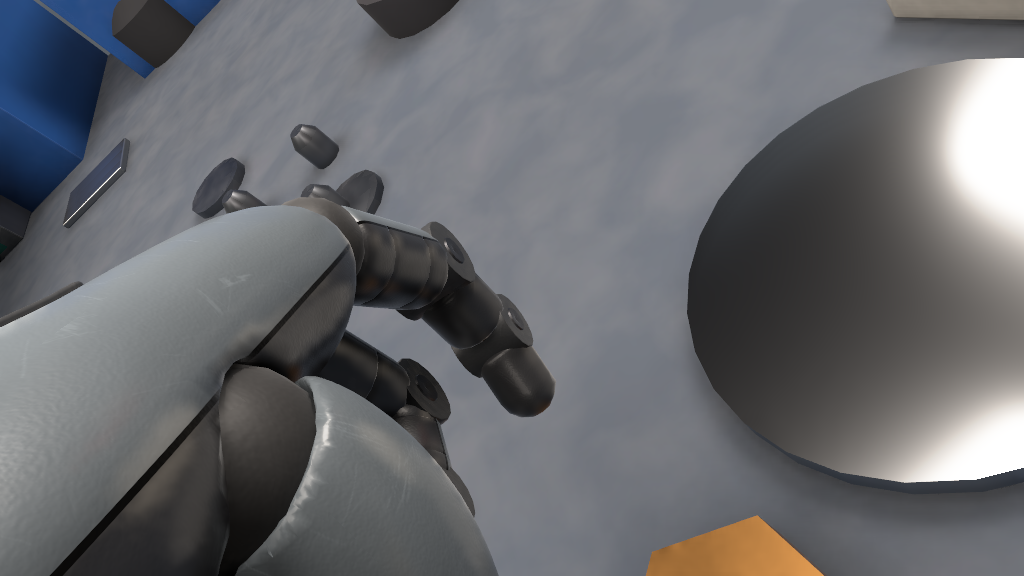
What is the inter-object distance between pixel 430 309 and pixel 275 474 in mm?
100

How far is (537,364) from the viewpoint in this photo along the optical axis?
0.191 m

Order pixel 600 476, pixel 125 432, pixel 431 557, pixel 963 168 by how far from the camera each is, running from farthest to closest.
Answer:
pixel 600 476, pixel 963 168, pixel 431 557, pixel 125 432

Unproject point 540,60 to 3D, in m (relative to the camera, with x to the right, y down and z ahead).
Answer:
(0.016, -0.131, 0.442)

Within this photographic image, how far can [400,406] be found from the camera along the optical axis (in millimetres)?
168

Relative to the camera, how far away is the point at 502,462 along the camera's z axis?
30.8 cm

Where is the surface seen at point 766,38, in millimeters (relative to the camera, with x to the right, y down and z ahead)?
(112, -110, 339)

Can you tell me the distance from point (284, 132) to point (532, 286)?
35.5 cm

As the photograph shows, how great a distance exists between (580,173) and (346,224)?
244 mm

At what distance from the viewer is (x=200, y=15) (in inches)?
38.18

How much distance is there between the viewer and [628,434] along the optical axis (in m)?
0.279

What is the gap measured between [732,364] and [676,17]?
0.681 feet

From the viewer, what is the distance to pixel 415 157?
1.551 ft

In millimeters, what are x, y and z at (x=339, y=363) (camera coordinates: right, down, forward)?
(-35, 15, 156)

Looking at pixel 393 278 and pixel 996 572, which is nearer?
pixel 393 278

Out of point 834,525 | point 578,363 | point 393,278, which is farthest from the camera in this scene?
point 578,363

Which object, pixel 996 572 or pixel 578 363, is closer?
pixel 996 572

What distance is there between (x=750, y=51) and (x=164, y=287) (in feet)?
1.018

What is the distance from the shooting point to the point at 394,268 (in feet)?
0.498

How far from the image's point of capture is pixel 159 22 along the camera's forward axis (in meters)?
0.946

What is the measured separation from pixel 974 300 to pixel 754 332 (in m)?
0.064

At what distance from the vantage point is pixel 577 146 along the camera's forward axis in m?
0.382

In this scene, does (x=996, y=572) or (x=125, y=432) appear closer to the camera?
(x=125, y=432)
